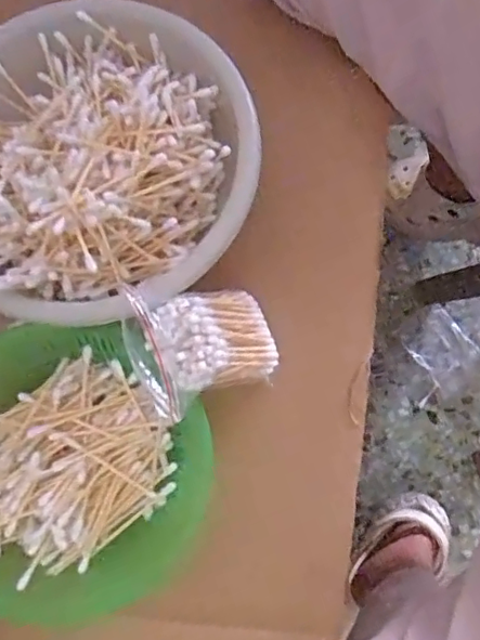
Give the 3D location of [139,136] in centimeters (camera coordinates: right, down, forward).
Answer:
(-5.6, -10.6, 36.3)

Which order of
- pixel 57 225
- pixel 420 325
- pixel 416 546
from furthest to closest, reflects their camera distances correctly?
pixel 420 325
pixel 416 546
pixel 57 225

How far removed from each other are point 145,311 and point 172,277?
23 mm

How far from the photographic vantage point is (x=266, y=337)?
0.381 metres

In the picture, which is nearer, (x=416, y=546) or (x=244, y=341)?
(x=244, y=341)

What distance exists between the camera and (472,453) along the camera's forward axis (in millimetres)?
789

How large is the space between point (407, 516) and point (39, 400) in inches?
18.98

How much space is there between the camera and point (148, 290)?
0.338 meters

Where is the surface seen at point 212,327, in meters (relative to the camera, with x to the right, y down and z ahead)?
(-0.013, 0.004, 0.334)

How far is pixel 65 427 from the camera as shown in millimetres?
376

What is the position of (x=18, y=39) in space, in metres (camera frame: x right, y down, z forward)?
(-0.133, -0.172, 0.393)

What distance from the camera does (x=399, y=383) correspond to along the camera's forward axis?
32.06 inches

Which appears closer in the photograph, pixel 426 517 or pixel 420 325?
pixel 426 517

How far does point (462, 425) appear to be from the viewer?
2.616 feet

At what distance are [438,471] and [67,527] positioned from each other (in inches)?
22.38

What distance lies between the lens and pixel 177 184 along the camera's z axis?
371mm

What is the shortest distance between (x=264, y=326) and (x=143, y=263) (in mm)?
83

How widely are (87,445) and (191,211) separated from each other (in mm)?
155

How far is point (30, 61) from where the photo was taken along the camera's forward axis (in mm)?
405

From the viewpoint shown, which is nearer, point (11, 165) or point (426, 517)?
point (11, 165)

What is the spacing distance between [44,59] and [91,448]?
0.811 ft

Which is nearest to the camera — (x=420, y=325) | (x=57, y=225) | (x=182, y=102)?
(x=57, y=225)

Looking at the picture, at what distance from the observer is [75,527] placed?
1.218 ft
